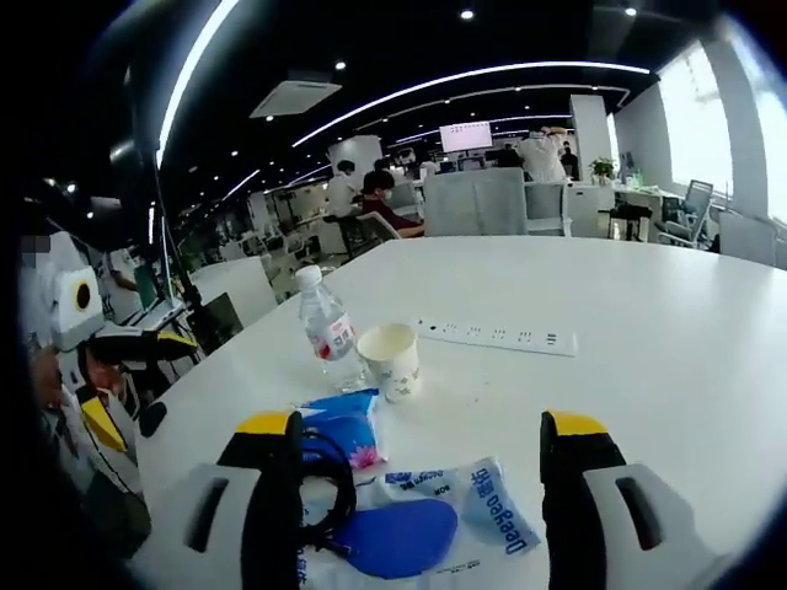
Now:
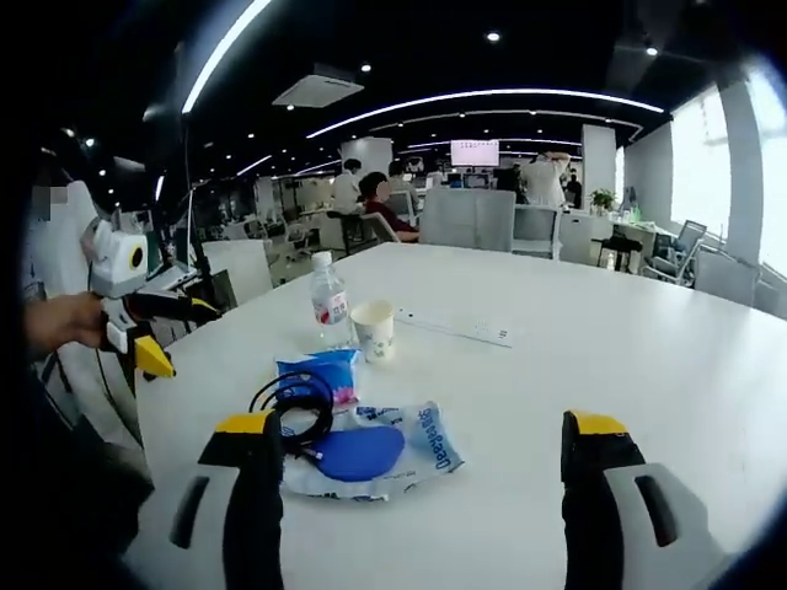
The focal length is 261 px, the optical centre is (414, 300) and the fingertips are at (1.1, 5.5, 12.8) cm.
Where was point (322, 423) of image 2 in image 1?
[344, 502]
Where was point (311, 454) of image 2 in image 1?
[336, 546]
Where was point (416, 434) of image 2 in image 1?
[472, 507]
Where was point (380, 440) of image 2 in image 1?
[424, 519]
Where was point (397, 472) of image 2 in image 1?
[455, 563]
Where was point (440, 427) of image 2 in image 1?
[504, 494]
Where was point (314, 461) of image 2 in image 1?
[341, 553]
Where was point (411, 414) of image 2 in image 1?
[461, 479]
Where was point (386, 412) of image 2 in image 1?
[427, 479]
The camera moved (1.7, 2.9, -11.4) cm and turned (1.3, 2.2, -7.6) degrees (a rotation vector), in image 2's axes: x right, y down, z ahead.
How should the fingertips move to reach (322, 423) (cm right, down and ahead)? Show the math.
In image 1: (344, 502)
Lens distortion: too large to triangulate
Estimated depth: about 29.0 cm
Right of the camera: about -11.7 cm
Down from the camera: about 15.7 cm
From the fingertips = (right, down, depth) - fingertips = (-11.7, 15.7, 29.0) - (1.1, 5.5, 12.8) = (-12.8, 10.2, 16.2) cm
Between the fingers? no
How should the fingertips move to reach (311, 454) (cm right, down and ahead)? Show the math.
In image 1: (336, 546)
Lens distortion: too large to triangulate
Estimated depth: about 25.3 cm
Right of the camera: about -12.3 cm
Down from the camera: about 18.3 cm
From the fingertips = (right, down, depth) - fingertips = (-12.3, 18.3, 25.3) - (1.1, 5.5, 12.8) = (-13.4, 12.8, 12.5) cm
Between the fingers? no
